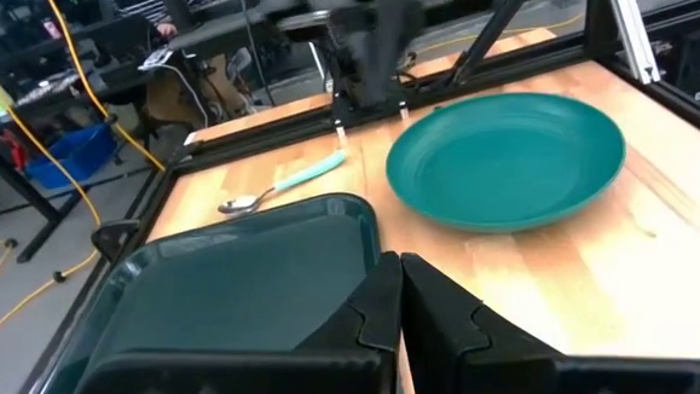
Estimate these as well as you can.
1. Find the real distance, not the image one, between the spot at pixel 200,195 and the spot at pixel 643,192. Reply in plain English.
Taking depth into account, the spot at pixel 200,195 and the spot at pixel 643,192 are 22.7 in apart.
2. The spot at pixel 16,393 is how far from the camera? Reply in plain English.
The picture puts the spot at pixel 16,393 at a depth of 59.9 in.
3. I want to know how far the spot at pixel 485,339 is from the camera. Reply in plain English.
The range from the camera to the spot at pixel 485,339 is 2.4 in.
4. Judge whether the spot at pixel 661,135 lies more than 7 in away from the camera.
yes
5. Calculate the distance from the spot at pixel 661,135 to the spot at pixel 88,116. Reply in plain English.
The 3D distance between the spot at pixel 661,135 and the spot at pixel 88,116 comes to 145.3 in.
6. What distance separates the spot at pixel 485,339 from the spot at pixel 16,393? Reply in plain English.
Measured point to point, the spot at pixel 485,339 and the spot at pixel 16,393 are 83.5 in apart.
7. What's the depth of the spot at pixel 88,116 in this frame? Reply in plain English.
From the lens, the spot at pixel 88,116 is about 123.4 in away.
